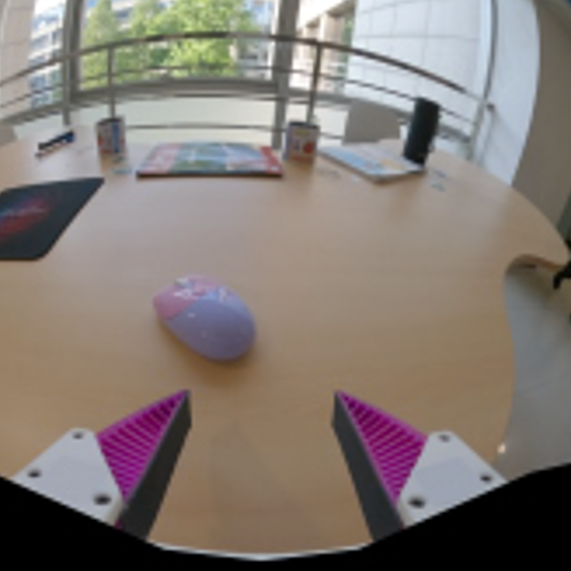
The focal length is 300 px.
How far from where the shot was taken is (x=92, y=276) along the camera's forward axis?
28.9 cm

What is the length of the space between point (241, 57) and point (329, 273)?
1837mm

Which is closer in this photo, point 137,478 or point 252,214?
point 137,478

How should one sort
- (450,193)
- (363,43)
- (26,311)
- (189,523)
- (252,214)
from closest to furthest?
(189,523) < (26,311) < (252,214) < (450,193) < (363,43)

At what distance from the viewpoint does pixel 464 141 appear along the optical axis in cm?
191.5

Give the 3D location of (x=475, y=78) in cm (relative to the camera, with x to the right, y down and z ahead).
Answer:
(158.4, -165.0, 161.0)

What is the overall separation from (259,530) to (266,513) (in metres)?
0.014

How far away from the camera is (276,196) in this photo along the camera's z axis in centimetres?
47.8

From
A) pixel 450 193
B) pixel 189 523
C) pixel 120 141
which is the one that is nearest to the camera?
pixel 189 523

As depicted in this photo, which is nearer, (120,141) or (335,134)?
(120,141)

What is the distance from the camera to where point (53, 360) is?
0.679 feet

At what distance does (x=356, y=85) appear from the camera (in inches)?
64.19

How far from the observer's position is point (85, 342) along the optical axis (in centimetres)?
22.9

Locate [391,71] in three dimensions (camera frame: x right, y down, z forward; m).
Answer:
(0.746, -1.422, 1.565)

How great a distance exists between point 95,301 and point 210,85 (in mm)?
1877

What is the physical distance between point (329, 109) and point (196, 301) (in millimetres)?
1902

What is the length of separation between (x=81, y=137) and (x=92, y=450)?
966 mm

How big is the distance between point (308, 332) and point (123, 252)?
0.768 feet

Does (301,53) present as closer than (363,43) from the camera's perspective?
Yes

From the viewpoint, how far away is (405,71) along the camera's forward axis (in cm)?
156.8

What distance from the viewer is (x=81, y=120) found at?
1.561m

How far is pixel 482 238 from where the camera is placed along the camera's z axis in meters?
0.512

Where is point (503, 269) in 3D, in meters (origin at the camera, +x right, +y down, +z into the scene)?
(0.391, -0.027, 0.438)
